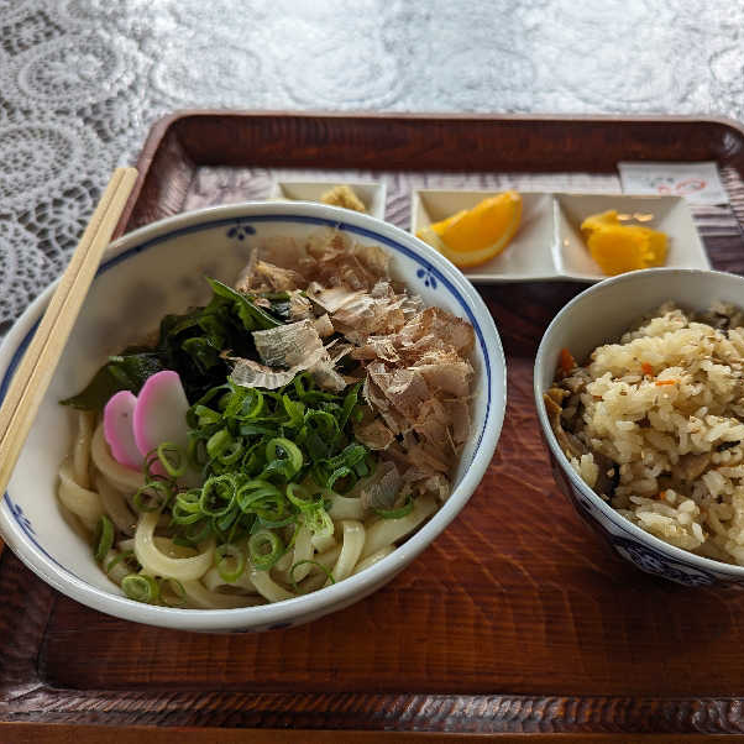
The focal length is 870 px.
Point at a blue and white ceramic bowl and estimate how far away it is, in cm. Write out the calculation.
Location: (139, 310)
Edge pixels: (12, 473), (472, 288)
Apparent size = √((472 − 12)² + (473 − 288)²) = 496 px
Physical size ≈ 18.5 cm
Depth = focal length × physical size / apparent size = 870 × 18.5 / 496 = 32.4 cm
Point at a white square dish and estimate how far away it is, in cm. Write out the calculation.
Location: (561, 231)
Edge pixels: (410, 229), (697, 234)
Apparent size = √((697 − 410)² + (234 − 229)²) = 287 px
Physical size ≈ 14.1 cm
Depth = focal length × physical size / apparent size = 870 × 14.1 / 287 = 42.7 cm
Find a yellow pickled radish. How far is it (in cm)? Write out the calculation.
Location: (622, 244)
Edge pixels: (579, 230), (666, 257)
Apparent size = √((666 − 579)² + (257 − 230)²) = 91 px
Physical size ≈ 4.3 cm
Depth = focal length × physical size / apparent size = 870 × 4.3 / 91 = 41.1 cm
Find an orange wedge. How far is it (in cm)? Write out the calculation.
Location: (476, 230)
Edge pixels: (435, 249), (523, 208)
Apparent size = √((523 − 435)² + (249 − 208)²) = 97 px
Physical size ≈ 4.6 cm
Depth = focal length × physical size / apparent size = 870 × 4.6 / 97 = 41.3 cm
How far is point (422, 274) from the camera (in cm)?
33.7
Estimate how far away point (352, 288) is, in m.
0.340
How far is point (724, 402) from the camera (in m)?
0.302
